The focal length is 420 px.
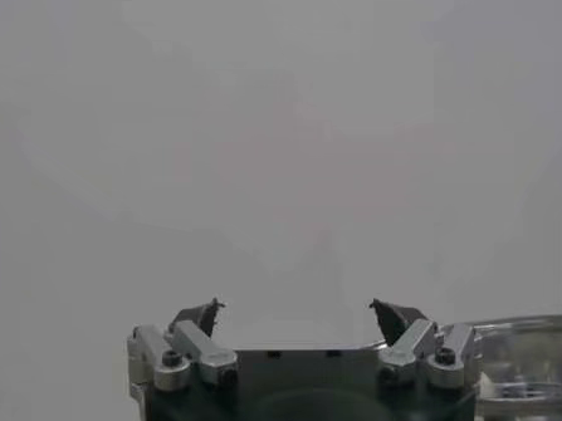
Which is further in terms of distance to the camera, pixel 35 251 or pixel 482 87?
pixel 482 87

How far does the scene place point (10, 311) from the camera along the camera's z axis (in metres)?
0.552

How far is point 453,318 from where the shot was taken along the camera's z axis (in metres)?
0.678

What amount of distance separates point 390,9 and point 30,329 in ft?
2.416

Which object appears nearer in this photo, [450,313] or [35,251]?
[35,251]

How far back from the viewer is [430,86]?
0.699 meters

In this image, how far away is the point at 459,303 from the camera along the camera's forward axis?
0.683 metres

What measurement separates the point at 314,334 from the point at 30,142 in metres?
0.497

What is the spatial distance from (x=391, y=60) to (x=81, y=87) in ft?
1.593

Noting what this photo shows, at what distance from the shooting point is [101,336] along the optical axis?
0.573 m

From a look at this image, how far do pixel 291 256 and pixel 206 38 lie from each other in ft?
1.173

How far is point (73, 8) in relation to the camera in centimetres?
59.4

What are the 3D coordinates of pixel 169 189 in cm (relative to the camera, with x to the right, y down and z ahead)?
(-16.4, -3.1, 60.5)

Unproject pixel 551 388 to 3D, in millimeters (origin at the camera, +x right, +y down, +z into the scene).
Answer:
(294, 194, 449)

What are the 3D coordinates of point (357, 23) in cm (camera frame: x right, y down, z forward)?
(12.5, -30.6, 67.9)

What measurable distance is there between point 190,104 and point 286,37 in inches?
7.40

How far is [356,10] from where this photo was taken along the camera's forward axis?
680 mm

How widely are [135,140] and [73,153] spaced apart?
0.285ft

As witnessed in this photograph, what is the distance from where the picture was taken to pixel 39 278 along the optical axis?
22.16 inches

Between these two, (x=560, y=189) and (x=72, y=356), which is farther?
(x=560, y=189)

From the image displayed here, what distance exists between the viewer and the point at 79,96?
587 mm
